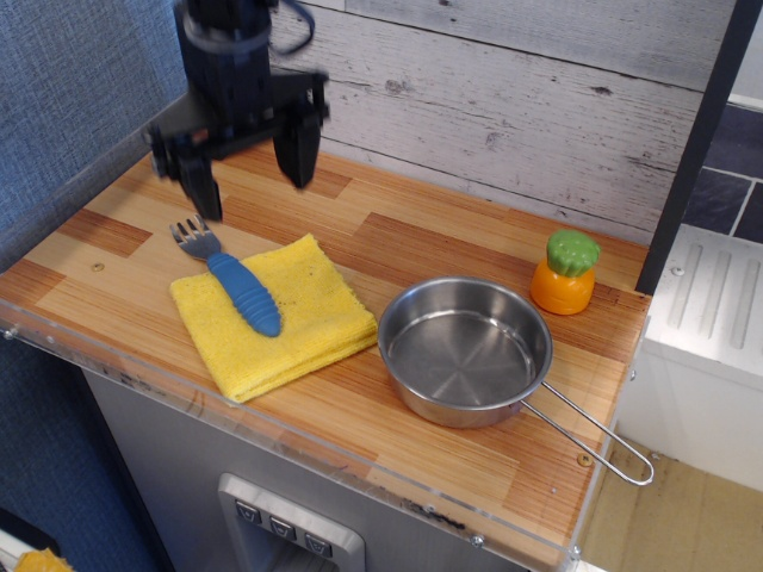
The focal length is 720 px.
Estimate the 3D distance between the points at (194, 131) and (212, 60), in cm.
3.9
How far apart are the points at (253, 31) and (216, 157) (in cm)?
7.5
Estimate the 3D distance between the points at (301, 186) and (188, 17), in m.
0.117
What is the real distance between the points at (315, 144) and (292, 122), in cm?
1.9
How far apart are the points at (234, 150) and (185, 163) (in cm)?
3.2
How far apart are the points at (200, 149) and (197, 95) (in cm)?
2.7
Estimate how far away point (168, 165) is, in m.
0.366
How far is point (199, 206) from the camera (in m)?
0.386
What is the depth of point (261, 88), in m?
0.359
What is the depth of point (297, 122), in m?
0.390
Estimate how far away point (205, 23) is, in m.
0.327
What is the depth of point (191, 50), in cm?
35.6
